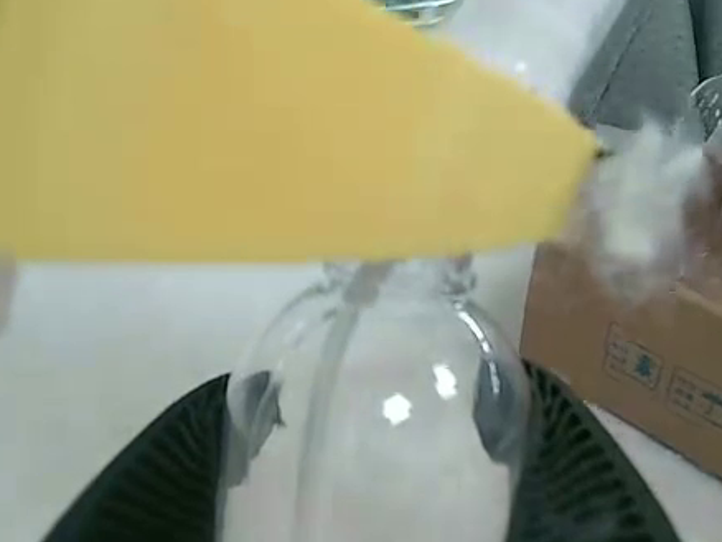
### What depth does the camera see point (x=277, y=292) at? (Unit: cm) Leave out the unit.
31

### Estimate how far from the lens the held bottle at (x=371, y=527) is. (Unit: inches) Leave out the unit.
4

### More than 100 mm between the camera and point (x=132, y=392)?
yes

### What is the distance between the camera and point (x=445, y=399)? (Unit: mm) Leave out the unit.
107

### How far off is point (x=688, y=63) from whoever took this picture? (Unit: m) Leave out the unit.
0.41

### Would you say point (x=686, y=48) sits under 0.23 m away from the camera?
no

